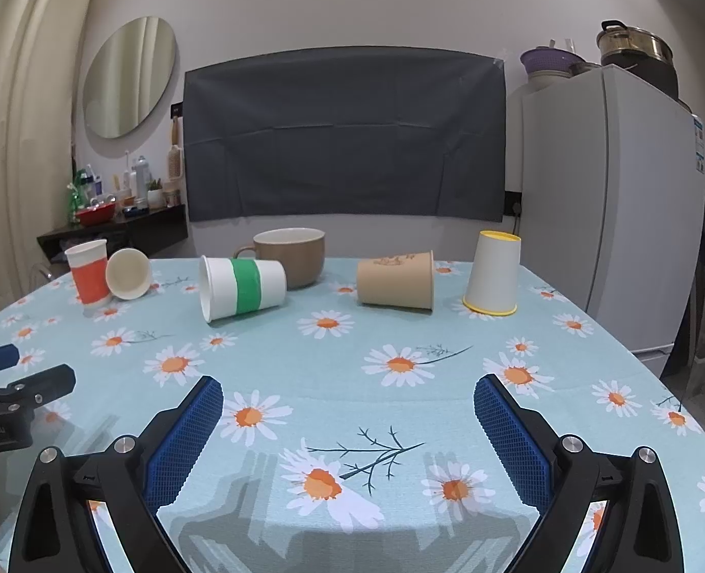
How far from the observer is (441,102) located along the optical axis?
88.8 centimetres

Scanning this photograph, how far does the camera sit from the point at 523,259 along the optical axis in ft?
3.237

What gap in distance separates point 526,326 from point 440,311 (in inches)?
4.18

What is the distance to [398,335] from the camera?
31.1 cm

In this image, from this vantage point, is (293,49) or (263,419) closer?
(263,419)

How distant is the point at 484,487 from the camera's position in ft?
0.462

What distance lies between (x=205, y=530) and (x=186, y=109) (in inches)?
49.82

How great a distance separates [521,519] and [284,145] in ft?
3.567

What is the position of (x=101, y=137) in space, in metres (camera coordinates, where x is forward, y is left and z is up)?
(0.948, 1.117, 0.678)

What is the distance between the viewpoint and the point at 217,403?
10.1cm

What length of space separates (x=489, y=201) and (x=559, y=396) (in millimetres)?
929

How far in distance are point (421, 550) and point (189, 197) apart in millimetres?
1243

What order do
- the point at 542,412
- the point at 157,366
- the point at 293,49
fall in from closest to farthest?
the point at 542,412
the point at 157,366
the point at 293,49

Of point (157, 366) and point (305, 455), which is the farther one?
point (157, 366)

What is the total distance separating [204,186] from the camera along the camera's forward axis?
40.74 inches

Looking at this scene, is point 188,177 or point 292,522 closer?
point 292,522

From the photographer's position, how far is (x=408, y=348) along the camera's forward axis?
287mm

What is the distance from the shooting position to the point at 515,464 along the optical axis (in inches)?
2.85

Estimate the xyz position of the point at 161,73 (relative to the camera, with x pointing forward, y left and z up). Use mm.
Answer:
(862, 755, 858)

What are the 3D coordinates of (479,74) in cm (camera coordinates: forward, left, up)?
(84.1, -44.7, 73.7)

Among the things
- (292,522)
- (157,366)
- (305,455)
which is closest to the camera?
(292,522)

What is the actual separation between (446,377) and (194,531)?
213 millimetres

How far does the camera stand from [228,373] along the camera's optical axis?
0.243 m
